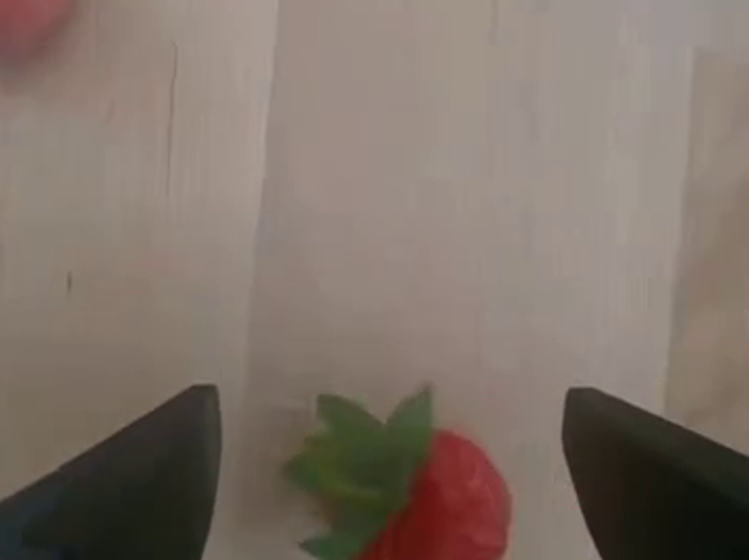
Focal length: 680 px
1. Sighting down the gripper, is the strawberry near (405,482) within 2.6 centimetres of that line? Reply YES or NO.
YES.
